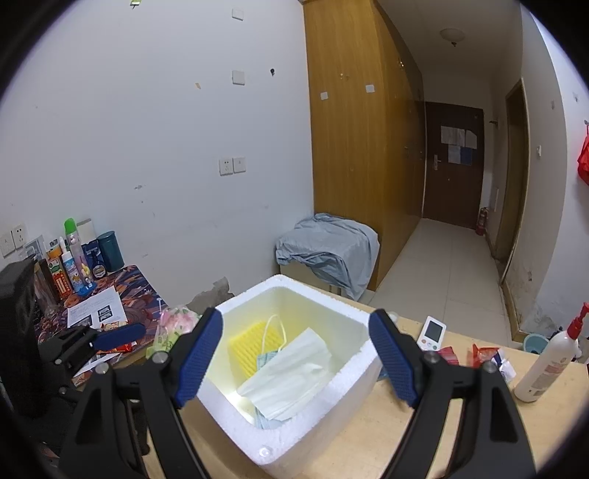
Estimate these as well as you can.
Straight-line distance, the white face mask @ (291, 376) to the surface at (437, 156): 3.934 m.
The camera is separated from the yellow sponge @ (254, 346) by 0.252 m.
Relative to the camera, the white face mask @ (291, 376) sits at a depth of 0.232 m.
